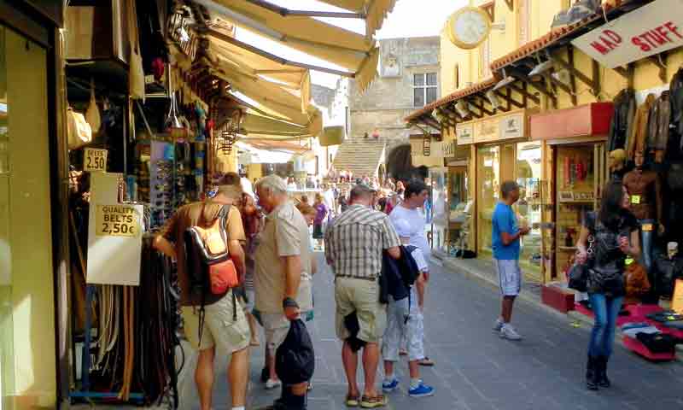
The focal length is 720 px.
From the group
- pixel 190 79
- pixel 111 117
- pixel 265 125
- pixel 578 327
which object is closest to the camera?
pixel 111 117

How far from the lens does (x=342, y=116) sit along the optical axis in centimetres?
4044

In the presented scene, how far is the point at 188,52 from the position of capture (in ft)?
24.7

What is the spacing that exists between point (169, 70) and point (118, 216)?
258cm

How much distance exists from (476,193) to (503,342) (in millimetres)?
8495

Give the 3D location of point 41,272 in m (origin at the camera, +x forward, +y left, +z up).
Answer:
(4.39, 1.83, -0.41)

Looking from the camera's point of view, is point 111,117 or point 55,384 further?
point 111,117

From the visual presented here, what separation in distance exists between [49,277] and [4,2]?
163 cm

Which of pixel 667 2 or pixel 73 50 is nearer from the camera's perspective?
pixel 73 50

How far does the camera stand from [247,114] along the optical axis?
15.8 meters

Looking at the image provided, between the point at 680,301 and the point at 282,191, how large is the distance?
9.27 ft

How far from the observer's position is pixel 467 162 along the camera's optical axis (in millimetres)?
17109

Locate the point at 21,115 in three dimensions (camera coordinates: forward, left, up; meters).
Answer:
(4.30, 1.91, 0.53)

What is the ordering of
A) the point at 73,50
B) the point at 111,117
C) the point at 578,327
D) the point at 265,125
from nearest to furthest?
the point at 73,50 → the point at 111,117 → the point at 578,327 → the point at 265,125

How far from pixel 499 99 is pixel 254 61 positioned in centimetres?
682

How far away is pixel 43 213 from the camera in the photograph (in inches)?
173

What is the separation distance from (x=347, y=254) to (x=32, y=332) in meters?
2.14

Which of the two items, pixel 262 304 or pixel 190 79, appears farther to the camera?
pixel 190 79

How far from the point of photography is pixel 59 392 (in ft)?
14.6

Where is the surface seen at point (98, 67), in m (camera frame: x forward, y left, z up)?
(5.75, 1.94, 1.10)

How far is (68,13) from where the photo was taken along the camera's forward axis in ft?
16.2

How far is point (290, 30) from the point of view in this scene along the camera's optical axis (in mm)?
6770

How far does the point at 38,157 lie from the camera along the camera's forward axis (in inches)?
172
